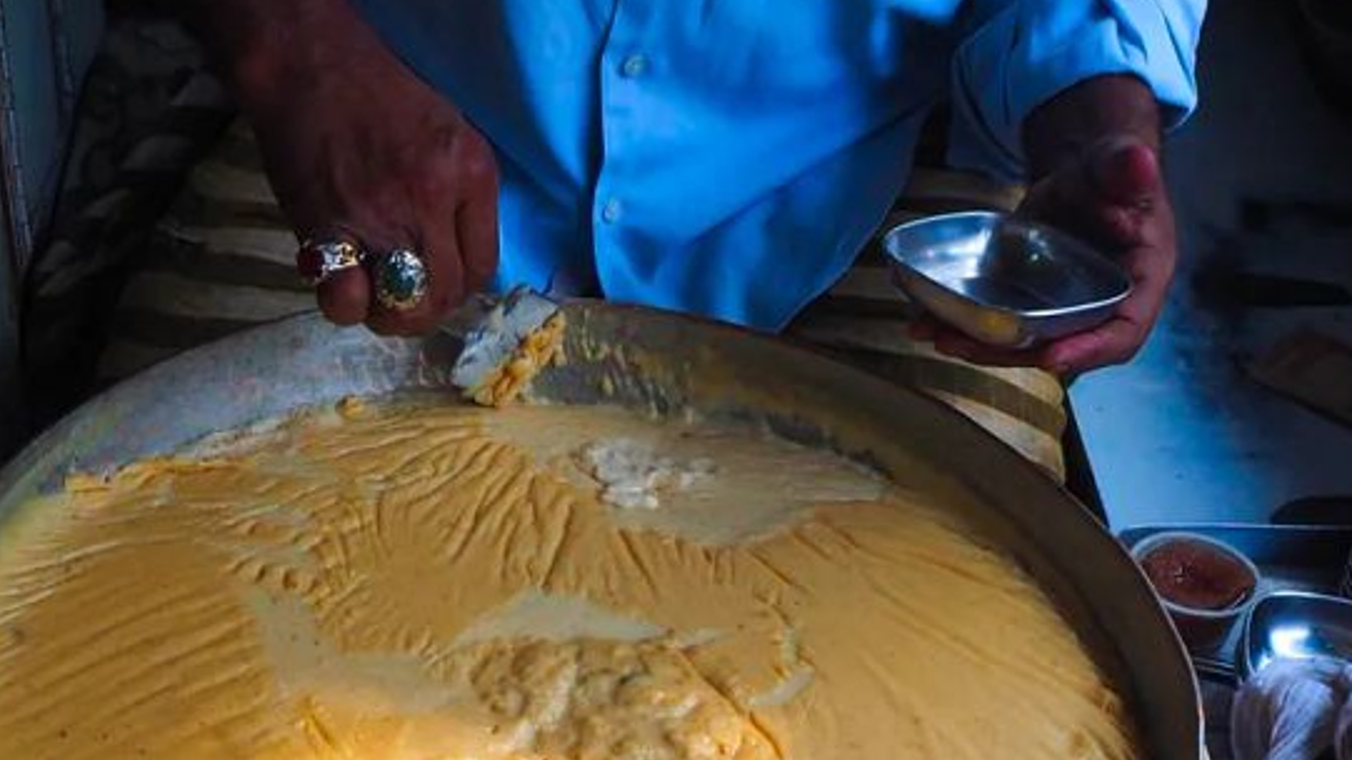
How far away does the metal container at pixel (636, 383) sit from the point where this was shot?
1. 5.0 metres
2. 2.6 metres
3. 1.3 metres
3.
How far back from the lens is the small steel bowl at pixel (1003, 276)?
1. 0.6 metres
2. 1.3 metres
2.
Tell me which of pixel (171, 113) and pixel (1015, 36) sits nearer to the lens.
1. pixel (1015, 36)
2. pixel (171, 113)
1.
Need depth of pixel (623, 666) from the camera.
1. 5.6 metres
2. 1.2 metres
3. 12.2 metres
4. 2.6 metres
2.
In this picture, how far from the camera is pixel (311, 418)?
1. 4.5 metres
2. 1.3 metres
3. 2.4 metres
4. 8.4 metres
2.
